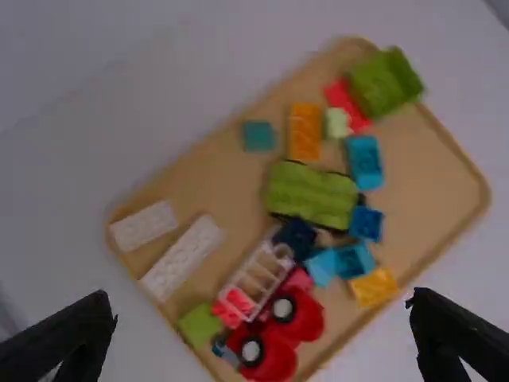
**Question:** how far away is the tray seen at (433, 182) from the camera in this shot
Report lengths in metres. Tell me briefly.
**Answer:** 0.374 meters from the camera.

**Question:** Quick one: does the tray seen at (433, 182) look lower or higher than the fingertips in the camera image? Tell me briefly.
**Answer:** In the camera image, the tray seen at (433, 182) appears higher than the fingertips.

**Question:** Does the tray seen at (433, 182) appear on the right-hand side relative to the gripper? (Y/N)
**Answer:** Y.

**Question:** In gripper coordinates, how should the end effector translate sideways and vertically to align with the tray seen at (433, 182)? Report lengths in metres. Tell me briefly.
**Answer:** It's 0.207 meters right and 0.079 meters down.

